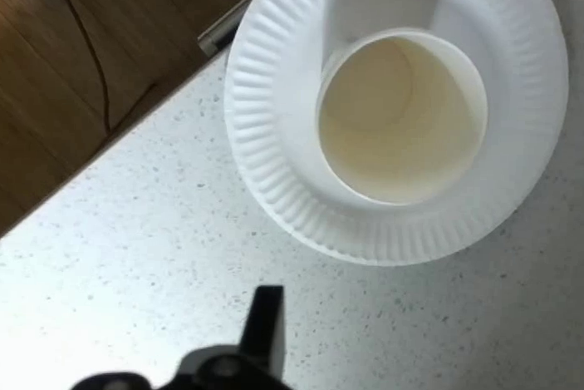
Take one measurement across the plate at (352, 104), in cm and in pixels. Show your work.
Actual size ≈ 23.0 cm
Edge pixels: (224, 104), (566, 104)
Apparent size = 566 − 224 = 342 px
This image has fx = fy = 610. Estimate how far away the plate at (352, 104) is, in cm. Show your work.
Distance = focal length × actual size ÷ apparent size = 610 × 23.0 ÷ 342 = 41.0 cm
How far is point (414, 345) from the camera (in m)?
0.495
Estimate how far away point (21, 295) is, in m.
0.433
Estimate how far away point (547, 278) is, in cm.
48.4
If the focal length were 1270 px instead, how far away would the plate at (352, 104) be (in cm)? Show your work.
Distance = focal length × actual size ÷ apparent size = 1270 × 23.0 ÷ 342 = 85.4 cm
